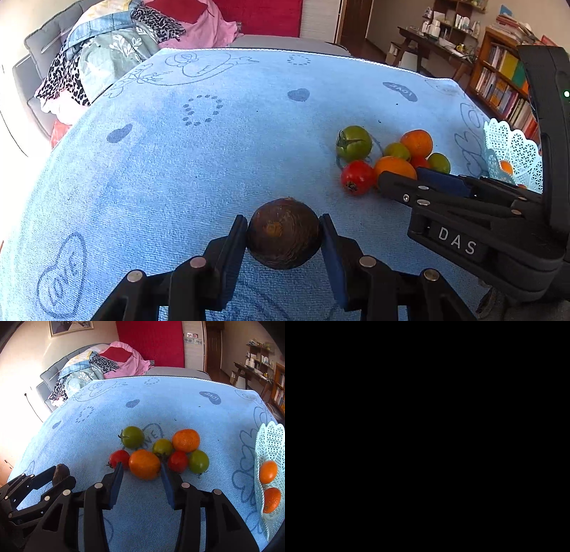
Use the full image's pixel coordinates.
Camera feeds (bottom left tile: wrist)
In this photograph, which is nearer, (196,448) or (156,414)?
(196,448)

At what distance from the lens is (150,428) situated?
0.645ft

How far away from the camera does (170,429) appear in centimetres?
18.8

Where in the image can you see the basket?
(271, 438)

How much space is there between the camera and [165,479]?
9.6 centimetres

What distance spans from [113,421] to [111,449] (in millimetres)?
76

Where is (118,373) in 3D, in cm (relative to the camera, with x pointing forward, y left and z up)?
(106.1, 26.3, 70.3)

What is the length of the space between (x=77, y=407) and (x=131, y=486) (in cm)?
29.8

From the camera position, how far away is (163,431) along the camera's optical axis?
188 millimetres

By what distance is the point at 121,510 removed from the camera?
0.362ft

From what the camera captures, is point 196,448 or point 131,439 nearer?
point 196,448

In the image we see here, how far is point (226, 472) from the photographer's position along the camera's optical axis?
118 mm

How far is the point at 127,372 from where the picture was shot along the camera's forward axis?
47.96 inches

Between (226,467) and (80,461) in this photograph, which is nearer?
(226,467)

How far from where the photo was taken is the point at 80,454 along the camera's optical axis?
0.173 m

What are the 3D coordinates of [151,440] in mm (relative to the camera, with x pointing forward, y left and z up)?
(179, -14, -6)

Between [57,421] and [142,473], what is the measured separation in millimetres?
323

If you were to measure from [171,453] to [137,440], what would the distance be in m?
0.050
